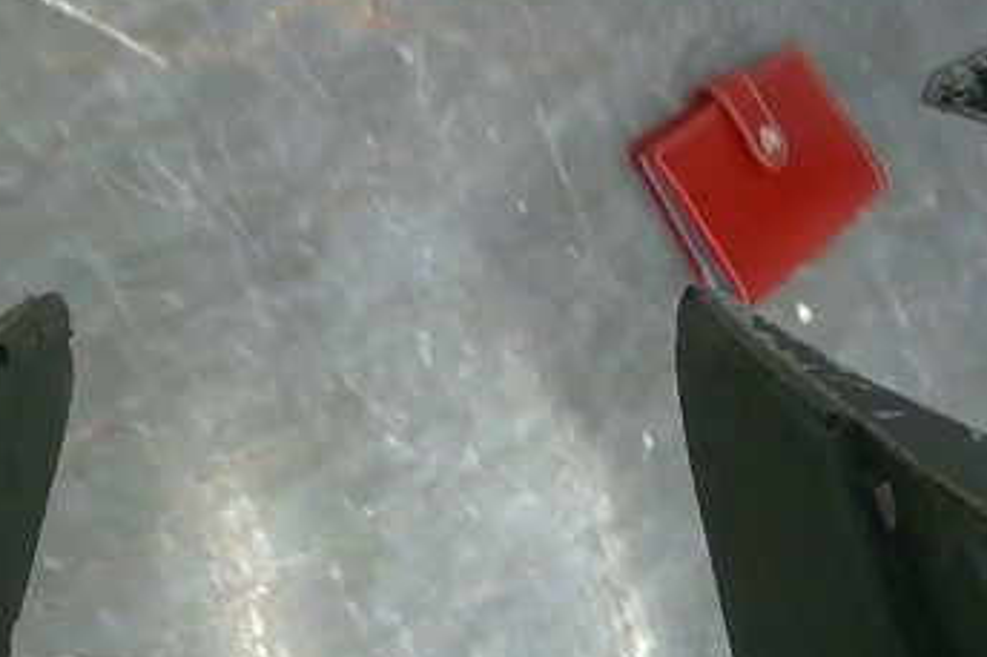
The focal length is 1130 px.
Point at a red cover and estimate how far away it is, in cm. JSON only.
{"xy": [758, 173], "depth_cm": 44.2}
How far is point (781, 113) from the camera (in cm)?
45.3
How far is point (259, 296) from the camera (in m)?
0.359
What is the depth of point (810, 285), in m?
0.462
